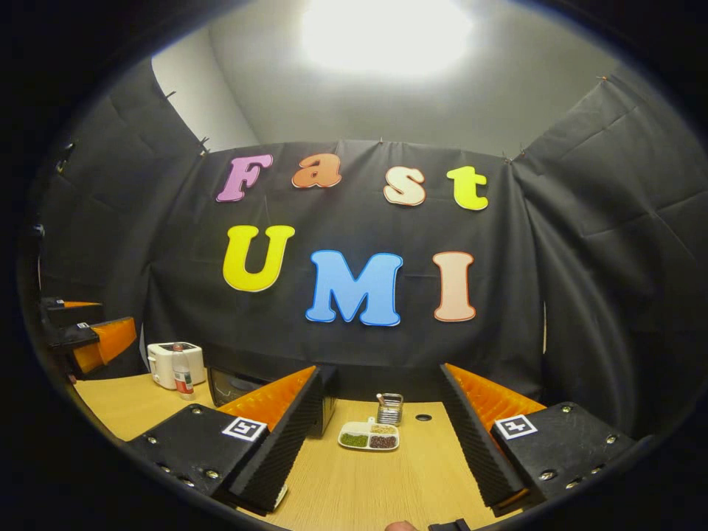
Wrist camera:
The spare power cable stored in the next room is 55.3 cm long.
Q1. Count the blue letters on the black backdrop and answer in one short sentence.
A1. There is one blue letter on the backdrop.

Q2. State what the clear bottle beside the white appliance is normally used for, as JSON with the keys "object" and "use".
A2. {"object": "bottle", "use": "holding liquid"}

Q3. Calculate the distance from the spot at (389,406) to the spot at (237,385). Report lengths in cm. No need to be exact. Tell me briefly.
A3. About 43 centimetres.

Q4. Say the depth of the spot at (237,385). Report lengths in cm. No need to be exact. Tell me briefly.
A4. Estimated at 47 centimetres.

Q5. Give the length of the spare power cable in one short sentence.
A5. The spare power cable is 55.3 cm long.

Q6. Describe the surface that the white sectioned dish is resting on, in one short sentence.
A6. It is resting on a light wood-coloured tabletop.

